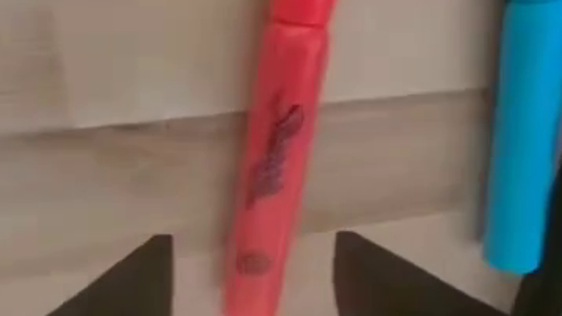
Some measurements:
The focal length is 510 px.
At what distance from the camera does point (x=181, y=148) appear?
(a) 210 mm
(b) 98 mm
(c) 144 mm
(c)
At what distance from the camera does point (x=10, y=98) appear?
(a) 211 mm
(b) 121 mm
(b)
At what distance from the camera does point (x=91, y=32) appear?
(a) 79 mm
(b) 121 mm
(b)
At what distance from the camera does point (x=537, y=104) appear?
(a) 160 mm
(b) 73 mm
(a)
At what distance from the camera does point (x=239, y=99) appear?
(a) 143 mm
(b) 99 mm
(a)
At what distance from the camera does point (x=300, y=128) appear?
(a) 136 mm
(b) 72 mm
(a)
